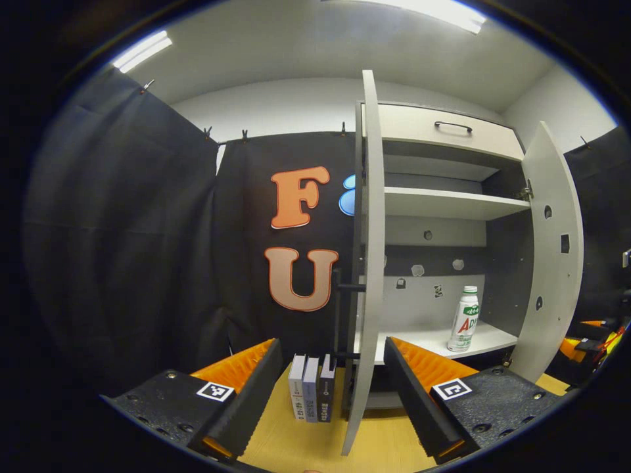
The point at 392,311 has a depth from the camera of 0.646 metres.
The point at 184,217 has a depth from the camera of 0.726 metres.
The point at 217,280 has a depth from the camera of 0.861 metres.
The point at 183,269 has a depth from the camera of 0.699 metres.
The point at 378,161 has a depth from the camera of 0.196 metres.
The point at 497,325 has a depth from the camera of 0.438 metres.
